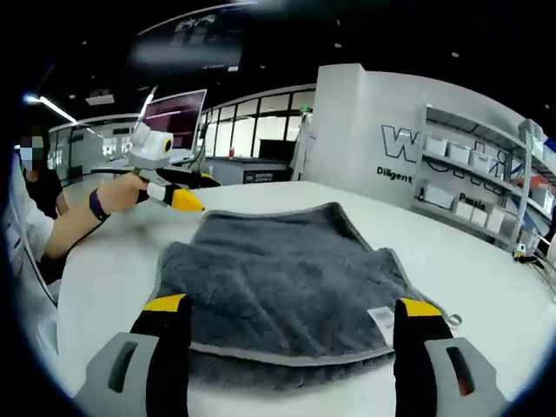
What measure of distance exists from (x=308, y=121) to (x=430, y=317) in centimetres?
297.9

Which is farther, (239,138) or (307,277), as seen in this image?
(239,138)

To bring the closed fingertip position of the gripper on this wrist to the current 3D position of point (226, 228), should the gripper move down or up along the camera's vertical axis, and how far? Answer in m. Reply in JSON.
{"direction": "up", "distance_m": 0.033}

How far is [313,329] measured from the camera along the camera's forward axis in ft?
0.459

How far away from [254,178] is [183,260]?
7.627 feet

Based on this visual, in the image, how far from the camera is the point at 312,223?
1.379 feet

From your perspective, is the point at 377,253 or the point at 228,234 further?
the point at 228,234

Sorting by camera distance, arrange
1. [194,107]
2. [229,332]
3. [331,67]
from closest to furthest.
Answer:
1. [229,332]
2. [194,107]
3. [331,67]

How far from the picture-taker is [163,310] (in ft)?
0.224

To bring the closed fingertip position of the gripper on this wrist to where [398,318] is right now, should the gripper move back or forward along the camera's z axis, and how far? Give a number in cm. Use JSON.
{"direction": "back", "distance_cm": 5.0}

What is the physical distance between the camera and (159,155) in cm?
23.1

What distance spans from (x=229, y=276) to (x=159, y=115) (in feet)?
2.395

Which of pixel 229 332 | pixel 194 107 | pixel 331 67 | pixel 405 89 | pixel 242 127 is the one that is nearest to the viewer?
pixel 229 332

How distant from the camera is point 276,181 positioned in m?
2.735

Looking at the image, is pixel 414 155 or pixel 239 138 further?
pixel 239 138

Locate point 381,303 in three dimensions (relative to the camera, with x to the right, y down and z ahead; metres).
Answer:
(0.109, 0.103, 0.178)

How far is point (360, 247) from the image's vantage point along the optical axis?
0.344m

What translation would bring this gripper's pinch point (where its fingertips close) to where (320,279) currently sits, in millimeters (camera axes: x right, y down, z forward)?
(28, 24, 92)

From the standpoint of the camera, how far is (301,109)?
11.374 ft

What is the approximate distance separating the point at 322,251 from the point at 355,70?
9.810ft

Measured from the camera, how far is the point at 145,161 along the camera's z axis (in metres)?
0.216

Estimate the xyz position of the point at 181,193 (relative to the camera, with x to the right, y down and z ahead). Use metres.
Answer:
(-0.150, -0.033, 0.222)

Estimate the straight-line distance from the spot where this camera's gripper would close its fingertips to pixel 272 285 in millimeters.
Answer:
73

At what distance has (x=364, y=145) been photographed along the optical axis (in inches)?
94.77

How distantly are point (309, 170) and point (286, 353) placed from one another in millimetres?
2905

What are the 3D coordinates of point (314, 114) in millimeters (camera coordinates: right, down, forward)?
(404, -1659, 2611)

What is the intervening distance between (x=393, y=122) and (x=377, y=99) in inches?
17.25
